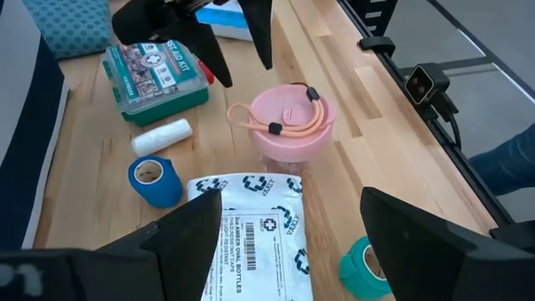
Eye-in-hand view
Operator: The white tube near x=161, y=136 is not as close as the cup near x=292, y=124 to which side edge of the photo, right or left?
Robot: right
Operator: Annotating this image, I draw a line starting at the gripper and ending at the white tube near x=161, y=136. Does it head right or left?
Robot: left
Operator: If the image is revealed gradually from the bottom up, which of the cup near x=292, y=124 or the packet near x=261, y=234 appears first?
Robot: the packet
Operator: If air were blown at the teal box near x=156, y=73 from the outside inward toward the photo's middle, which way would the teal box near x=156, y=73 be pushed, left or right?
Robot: right
